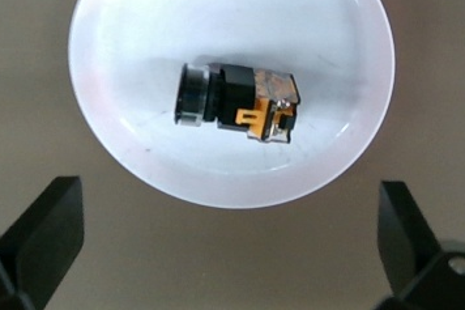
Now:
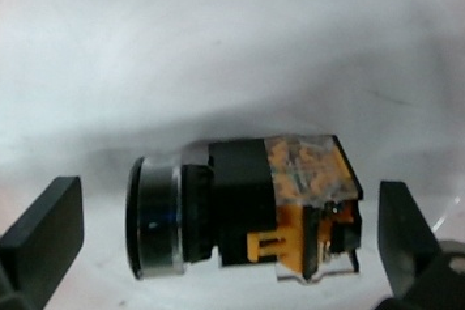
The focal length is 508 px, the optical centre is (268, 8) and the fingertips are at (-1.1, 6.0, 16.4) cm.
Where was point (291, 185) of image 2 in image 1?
[265, 90]
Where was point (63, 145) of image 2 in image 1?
[137, 50]
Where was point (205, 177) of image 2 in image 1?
[220, 78]
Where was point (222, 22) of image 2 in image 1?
[243, 0]
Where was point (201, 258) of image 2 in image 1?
[210, 119]
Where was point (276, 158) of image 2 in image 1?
[258, 78]
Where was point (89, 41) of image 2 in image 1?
out of view
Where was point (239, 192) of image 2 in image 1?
[238, 87]
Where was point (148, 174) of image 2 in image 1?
[191, 71]
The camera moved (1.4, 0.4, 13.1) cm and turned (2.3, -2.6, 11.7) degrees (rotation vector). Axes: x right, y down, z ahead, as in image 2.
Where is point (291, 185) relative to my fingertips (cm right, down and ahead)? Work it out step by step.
Same point in image 1: (265, 90)
Lens distortion: small
With the camera's turn undone = (265, 90) rotated by (-2.3, 2.6, -11.7) degrees = (307, 108)
Disparity in y = 108 - 185 = -77 px
Pixels from centre = 108 - 8 = 100 px
Depth = (focal length * move down - pixels from centre * move ahead) / disparity = (508 * 0.4 - 100 * 13.1) / (-77) = (203.2 - 1310) / (-77) = -1106.8 / (-77) = 14.4 cm
Right of the camera = (x - centre x) * depth / focal length = (291 - 268) * 14.4 / 508 = 0.7 cm
Down from the camera = (y - centre y) * depth / focal length = (185 - 8) * 14.4 / 508 = 5.0 cm
From the fingertips = (right, down, depth) - fingertips = (0.7, 5.0, 14.4) - (-1.1, 6.0, 16.4) = (1.8, -1.0, -2.0) cm
Would the fingertips close on that exact spot? maybe
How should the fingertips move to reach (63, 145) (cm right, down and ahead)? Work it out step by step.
Same point in image 1: (137, 50)
Lens distortion: small
With the camera's turn undone = (137, 50) rotated by (-2.3, 2.6, -11.7) degrees = (174, 93)
Disparity in x = 174 - 63 = 111 px
Pixels from centre = 174 - 268 = -94 px
Depth = (focal length * move right - pixels from centre * move ahead) / disparity = (508 * 1.4 - (-94) * 13.1) / 111 = (711.2 - (-1231.4)) / 111 = 1942.6 / 111 = 17.5 cm
Right of the camera = (x - centre x) * depth / focal length = (63 - 268) * 17.5 / 508 = -7.1 cm
Down from the camera = (y - centre y) * depth / focal length = (145 - 8) * 17.5 / 508 = 4.7 cm
From the fingertips = (right, down, depth) - fingertips = (-7.1, 4.7, 17.5) - (-1.1, 6.0, 16.4) = (-6.0, -1.3, 1.1) cm
Would the fingertips close on that exact spot? no
